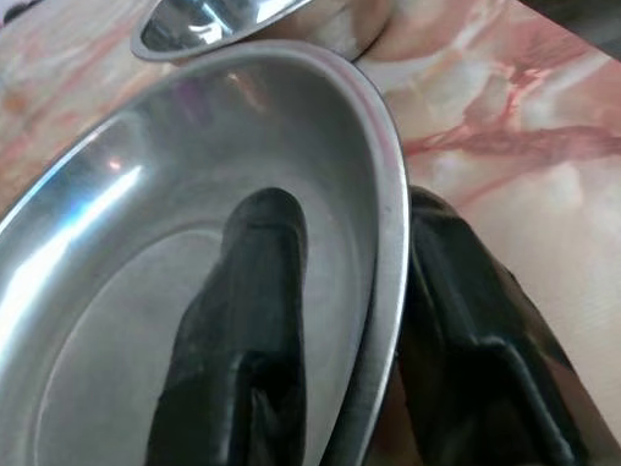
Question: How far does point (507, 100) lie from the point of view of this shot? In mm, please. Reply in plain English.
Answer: Looking through the camera, point (507, 100) is about 164 millimetres away.

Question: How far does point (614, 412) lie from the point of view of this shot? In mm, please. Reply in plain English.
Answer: Looking through the camera, point (614, 412) is about 94 millimetres away.

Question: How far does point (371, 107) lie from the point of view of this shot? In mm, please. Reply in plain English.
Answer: Looking through the camera, point (371, 107) is about 106 millimetres away.

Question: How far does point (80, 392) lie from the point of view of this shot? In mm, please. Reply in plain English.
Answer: Looking through the camera, point (80, 392) is about 162 millimetres away.

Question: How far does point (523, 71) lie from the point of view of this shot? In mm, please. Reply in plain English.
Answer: Looking through the camera, point (523, 71) is about 170 millimetres away.

